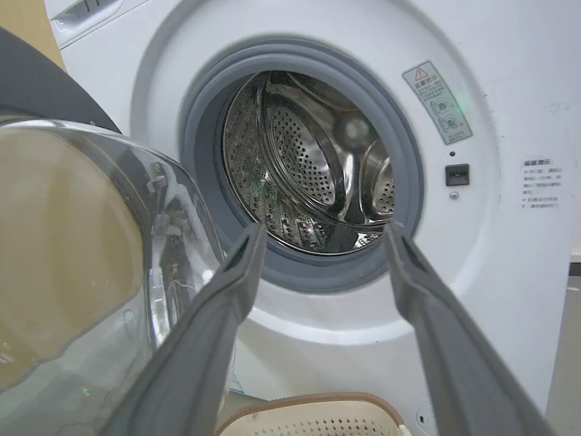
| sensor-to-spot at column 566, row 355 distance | 20.9 inches |
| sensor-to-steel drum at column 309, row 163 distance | 30.5 inches |
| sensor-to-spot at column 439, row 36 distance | 9.1 inches |
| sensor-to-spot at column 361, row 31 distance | 10.4 inches |
